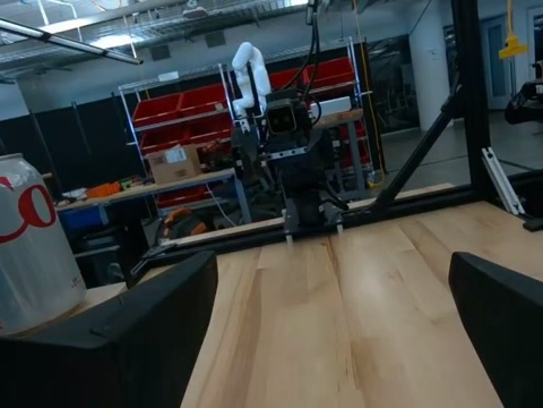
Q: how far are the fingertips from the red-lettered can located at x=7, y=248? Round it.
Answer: Approximately 25 centimetres.
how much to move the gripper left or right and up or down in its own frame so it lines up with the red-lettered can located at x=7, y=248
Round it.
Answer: 21 centimetres to the left / 5 centimetres down.
